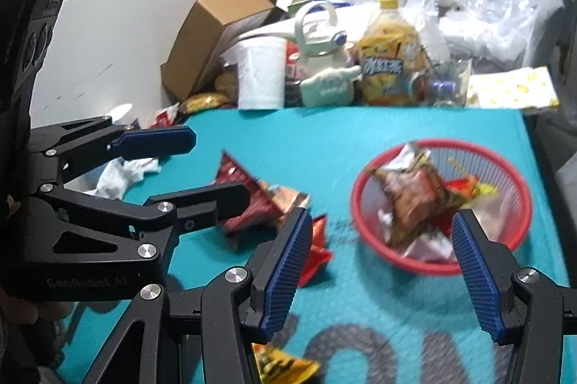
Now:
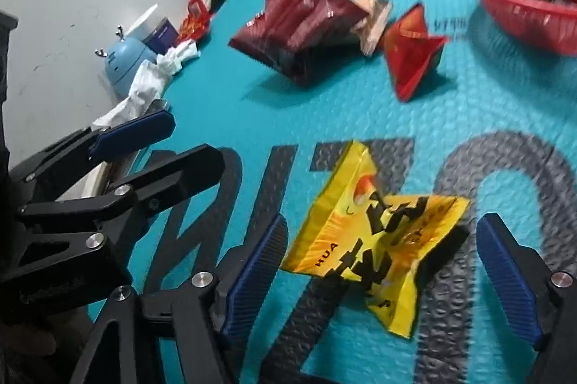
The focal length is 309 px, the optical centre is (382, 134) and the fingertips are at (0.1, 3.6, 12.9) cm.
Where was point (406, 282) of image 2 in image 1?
out of view
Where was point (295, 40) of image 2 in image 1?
[231, 223]
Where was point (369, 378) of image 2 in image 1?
out of view
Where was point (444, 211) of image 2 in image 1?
[304, 368]
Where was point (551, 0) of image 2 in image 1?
[415, 237]
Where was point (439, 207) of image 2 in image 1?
[301, 366]
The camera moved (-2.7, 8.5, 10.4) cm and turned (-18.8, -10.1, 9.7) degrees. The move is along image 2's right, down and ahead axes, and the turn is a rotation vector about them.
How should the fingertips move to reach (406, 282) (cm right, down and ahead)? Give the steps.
Same point in image 1: out of view, so can't triangulate
Depth by eye ≈ 12.8 cm
Right of the camera ≈ 1.1 cm
Down from the camera ≈ 6.7 cm
Offset = (right, down, depth) - fingertips = (1.1, 6.7, 12.8) - (0.1, 3.6, 12.9) = (1.0, 3.1, -0.1) cm
Between the fingers? no
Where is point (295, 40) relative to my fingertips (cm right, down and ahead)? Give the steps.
Same point in image 1: (231, 223)
Lens distortion: too large to triangulate
Depth by eye ≈ 22.5 cm
Right of the camera ≈ -6.7 cm
Down from the camera ≈ -7.3 cm
Offset = (right, down, depth) - fingertips = (-6.7, -7.3, 22.5) - (0.1, 3.6, 12.9) = (-6.8, -10.9, 9.6) cm
Between the fingers? no
